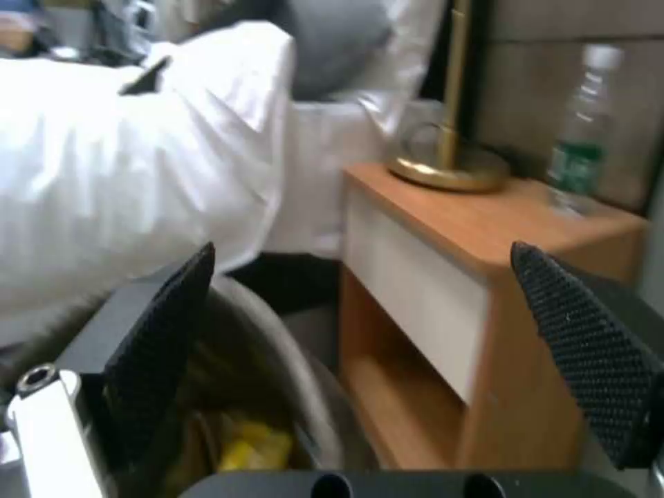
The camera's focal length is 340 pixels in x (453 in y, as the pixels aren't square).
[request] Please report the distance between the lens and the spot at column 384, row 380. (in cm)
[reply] 80.2
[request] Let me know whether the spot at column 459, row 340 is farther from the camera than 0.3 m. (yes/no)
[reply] Yes
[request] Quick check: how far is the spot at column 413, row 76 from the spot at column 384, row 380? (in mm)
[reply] 524
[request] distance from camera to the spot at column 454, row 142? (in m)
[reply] 0.626
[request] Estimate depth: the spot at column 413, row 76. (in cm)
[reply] 71.9
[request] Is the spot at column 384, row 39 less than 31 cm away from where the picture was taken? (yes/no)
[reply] No
